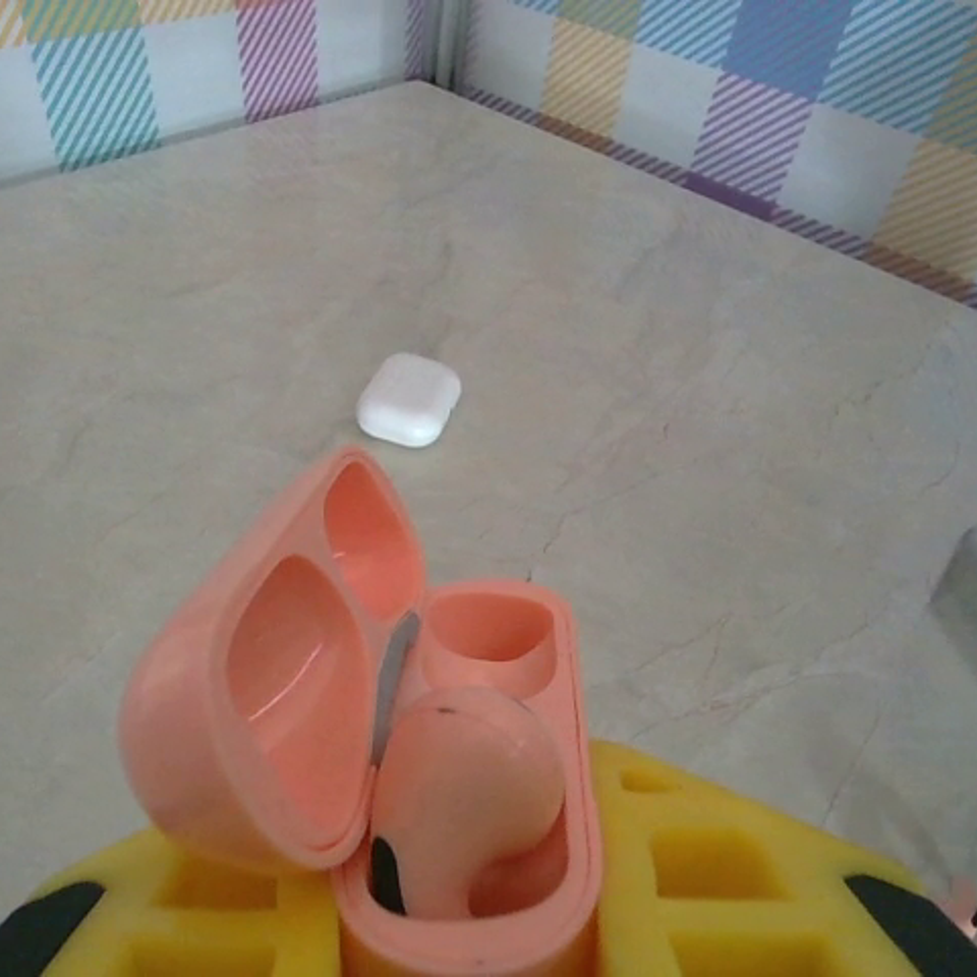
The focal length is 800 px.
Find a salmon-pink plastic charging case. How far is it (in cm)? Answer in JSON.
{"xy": [263, 697], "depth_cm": 6.8}
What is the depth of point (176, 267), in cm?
49.6
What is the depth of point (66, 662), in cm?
29.3
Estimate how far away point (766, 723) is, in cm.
30.9
